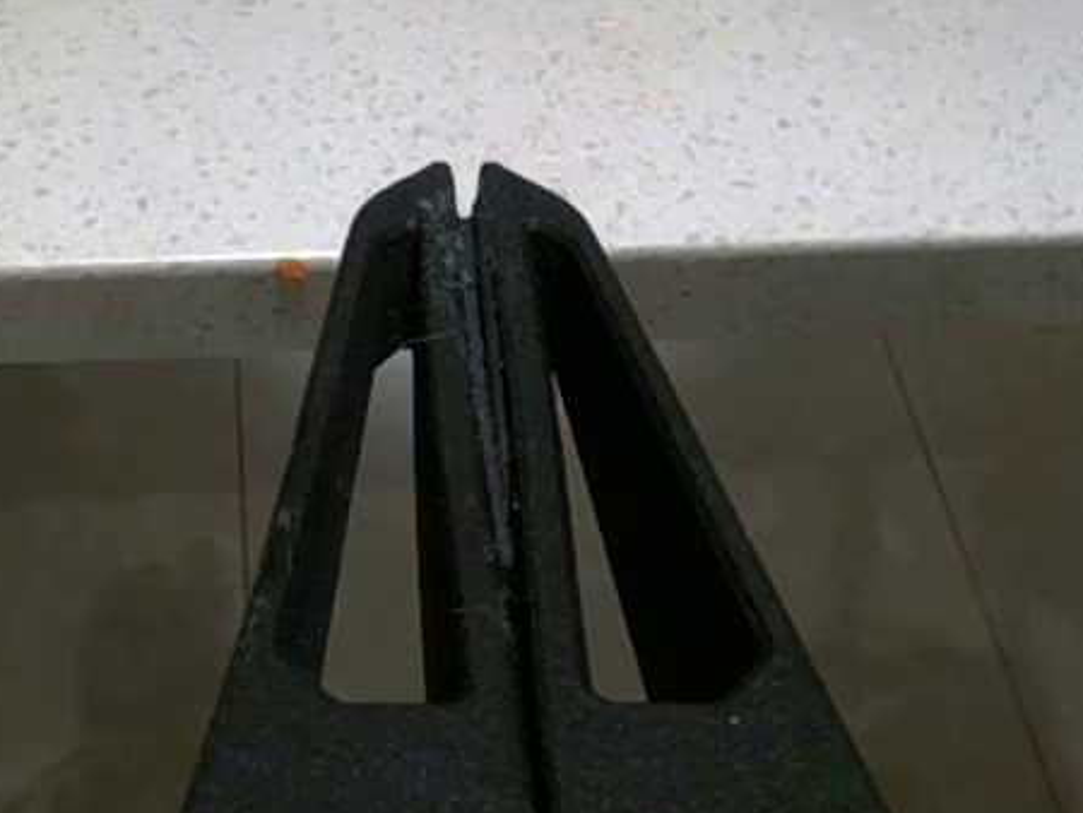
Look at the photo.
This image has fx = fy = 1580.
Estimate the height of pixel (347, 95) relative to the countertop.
0.0 centimeters
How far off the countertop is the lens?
30.0 centimeters
